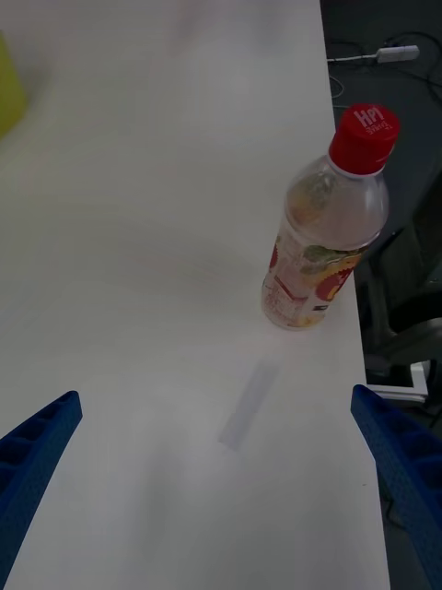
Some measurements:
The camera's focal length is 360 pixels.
Q: In terms of distance from the camera, does the point at (163, 147) exceed the point at (168, 538)? Write 1 for yes and 0 for no.
A: 1
Q: Can you tell if the bottle near (322, 240) is more than 48 cm away from the camera? Write 1 for yes and 0 for no.
A: 0
Q: What's the depth of the point at (107, 347) in this frame? Answer in a sentence.
A: Its depth is about 34.6 cm.
Q: Can you tell me which is farther away, the point at (239, 492) or the point at (358, 116)? Answer in a sentence.
A: The point at (239, 492) is deeper.
Q: How distant is the point at (72, 238) from the bottle near (322, 240)? Tell me briefly.
A: About 29.1 cm.
